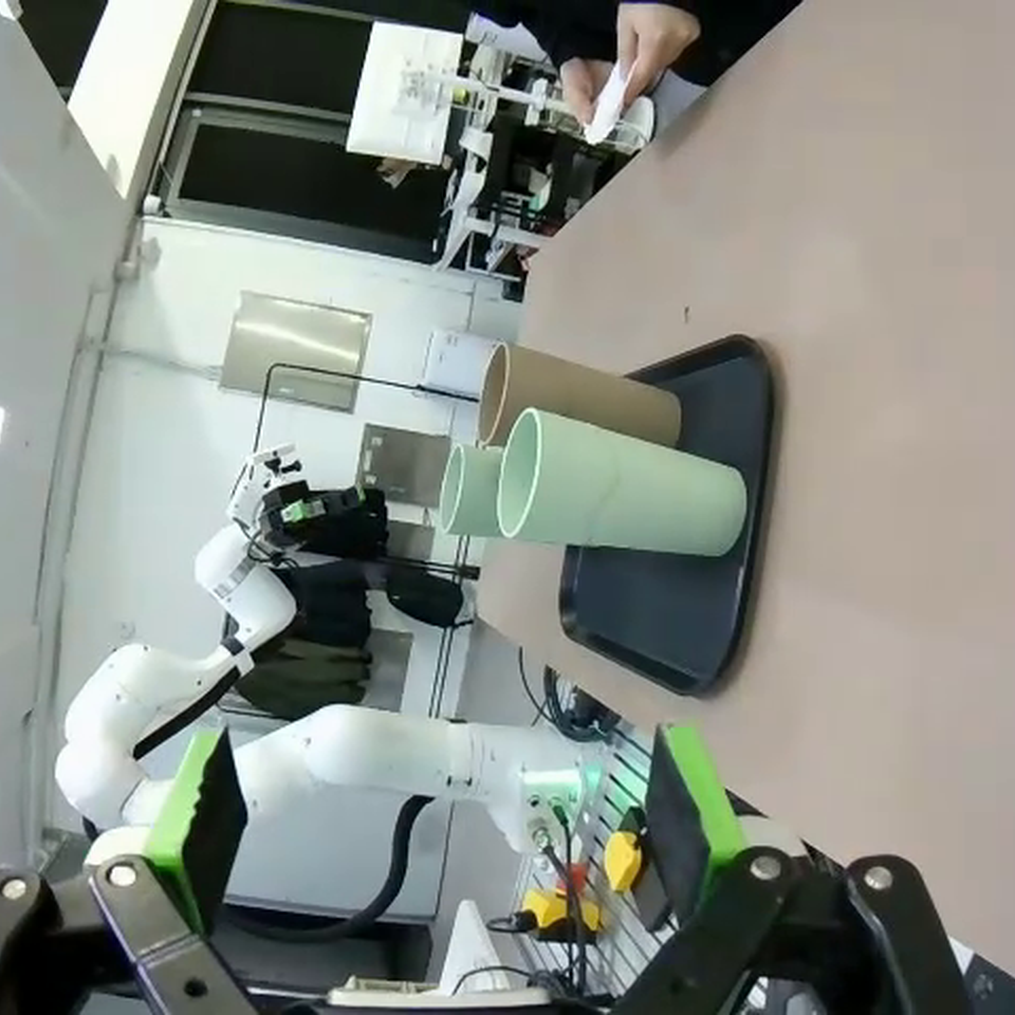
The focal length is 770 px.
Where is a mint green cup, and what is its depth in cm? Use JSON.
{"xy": [582, 485], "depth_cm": 46.6}
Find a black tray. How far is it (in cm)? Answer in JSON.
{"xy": [667, 614], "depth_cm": 59.2}
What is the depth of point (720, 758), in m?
0.479
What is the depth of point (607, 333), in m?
0.813
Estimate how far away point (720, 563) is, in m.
0.524
